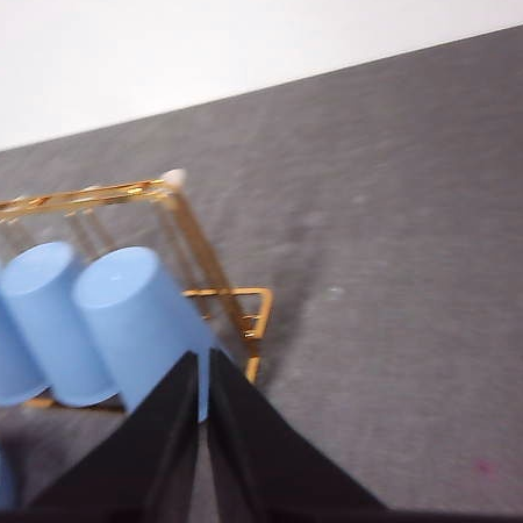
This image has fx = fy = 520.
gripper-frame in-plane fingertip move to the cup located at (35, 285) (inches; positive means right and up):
(-4.4, -3.2)
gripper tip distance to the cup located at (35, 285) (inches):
9.9
